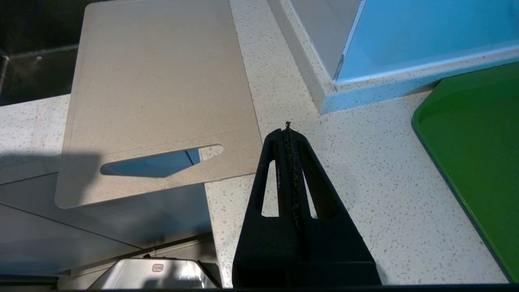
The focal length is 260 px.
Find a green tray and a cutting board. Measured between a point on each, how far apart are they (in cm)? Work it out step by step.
Green tray: at (478, 154), depth ≈ 33.2 cm
Cutting board: at (158, 93), depth ≈ 37.4 cm
Difference across the image ≈ 43.6 cm
Depth difference = 37.4 - 33.2 = 4.2 cm
Total distance = √(difference across the image² + depth difference²) = √(43.6² + 4.2²) = 43.8 cm
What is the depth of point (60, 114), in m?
0.357
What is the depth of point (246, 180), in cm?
31.6
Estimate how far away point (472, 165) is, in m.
0.325
